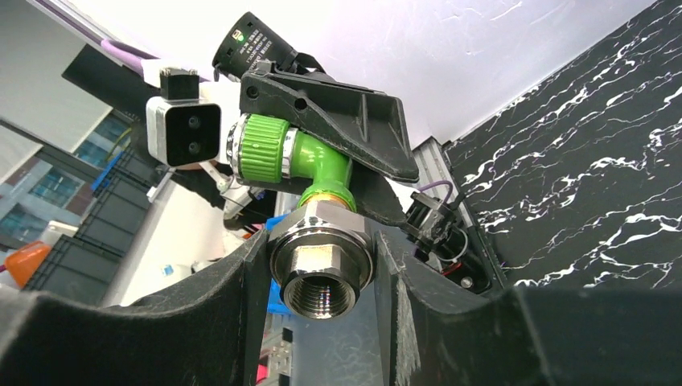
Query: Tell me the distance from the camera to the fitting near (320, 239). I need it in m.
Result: 0.122 m
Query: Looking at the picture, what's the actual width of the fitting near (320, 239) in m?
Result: 0.038 m
